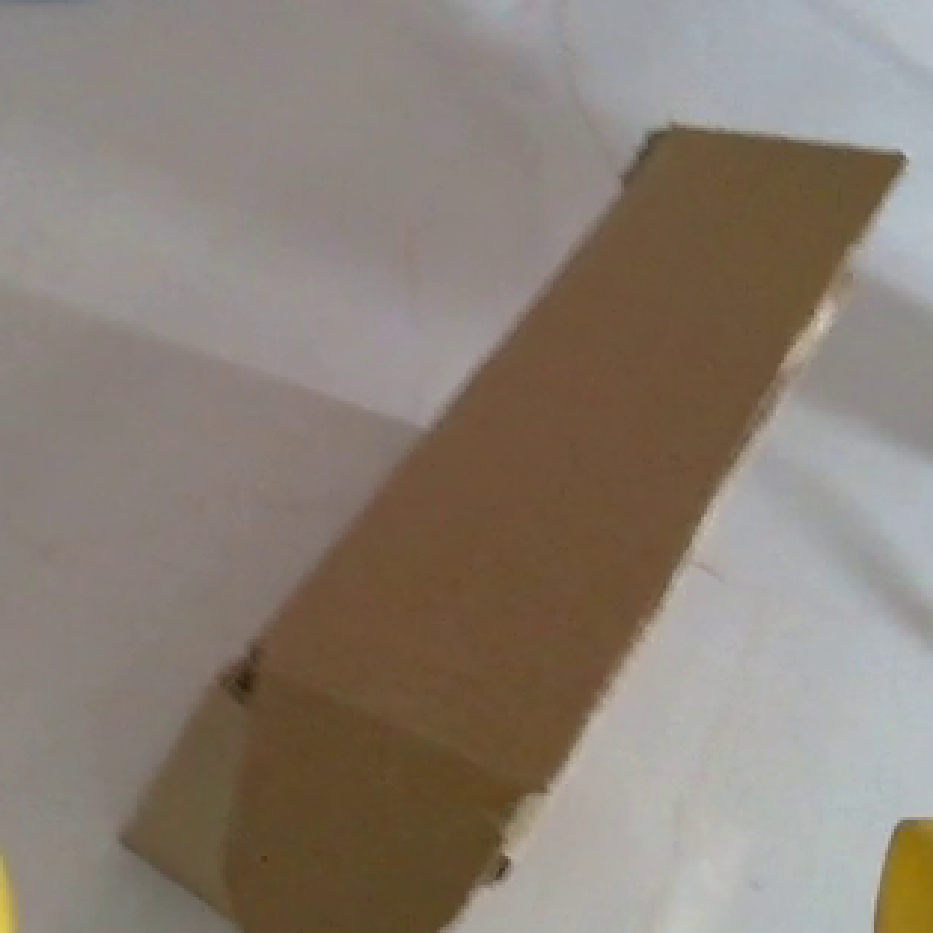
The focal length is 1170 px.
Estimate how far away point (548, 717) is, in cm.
15.0
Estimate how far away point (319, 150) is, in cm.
41.3
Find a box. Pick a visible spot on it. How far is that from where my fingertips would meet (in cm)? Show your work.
Where the fingertips would meet: at (443, 885), depth ≈ 9.4 cm
Box: at (571, 542), depth ≈ 16.9 cm
Forward = object depth − fingertip depth = 16.9 − 9.4 = 7.5 cm
Right of the fingertips ≈ 2.0 cm
Down from the fingertips ≈ -2.2 cm
Distance = √(forward² + right² + down²) = √(7.5² + 2.0² + (-2.2)²) = 8.1 cm
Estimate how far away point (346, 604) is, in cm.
17.0
